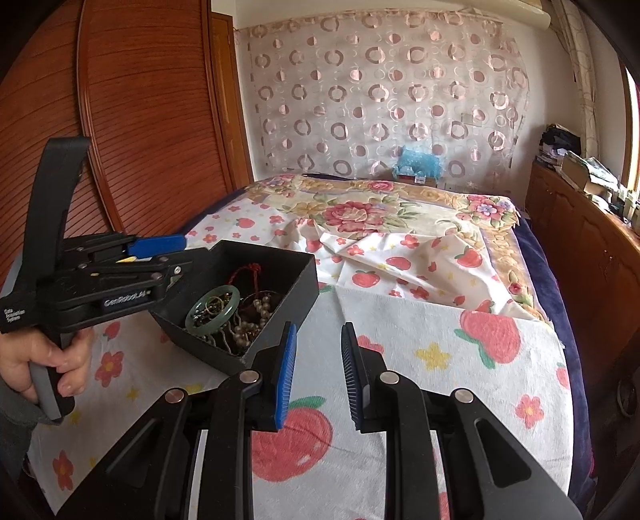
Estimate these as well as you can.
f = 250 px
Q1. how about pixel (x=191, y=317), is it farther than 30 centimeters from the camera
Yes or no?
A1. No

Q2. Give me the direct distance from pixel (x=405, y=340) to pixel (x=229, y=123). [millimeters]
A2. 2185 millimeters

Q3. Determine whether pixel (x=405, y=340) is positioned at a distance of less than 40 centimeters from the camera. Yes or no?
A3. Yes

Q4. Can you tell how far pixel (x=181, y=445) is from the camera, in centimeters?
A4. 5 centimeters

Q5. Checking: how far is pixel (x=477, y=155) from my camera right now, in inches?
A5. 56 inches

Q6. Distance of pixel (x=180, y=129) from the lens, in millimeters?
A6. 858 millimeters

